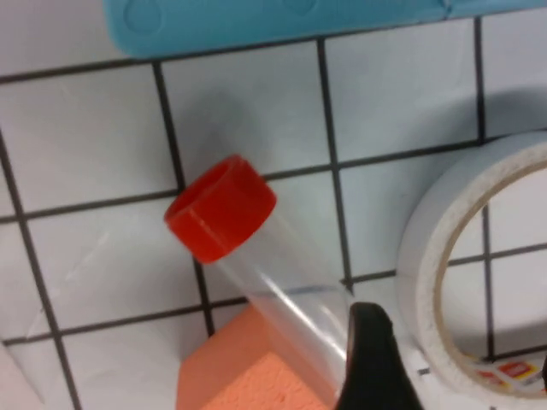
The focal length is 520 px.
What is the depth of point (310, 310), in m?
0.16
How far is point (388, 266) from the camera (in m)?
0.18
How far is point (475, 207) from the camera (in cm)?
15.6
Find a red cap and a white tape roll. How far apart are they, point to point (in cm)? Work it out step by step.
Red cap: at (225, 207), depth ≈ 13.5 cm
White tape roll: at (500, 162), depth ≈ 15.1 cm
Difference in the image plane ≈ 7.9 cm
Depth difference = 15.1 − 13.5 = 1.6 cm
Straight-line distance = √(difference in the image plane² + depth difference²) = √(7.9² + 1.6²) = 8.1 cm
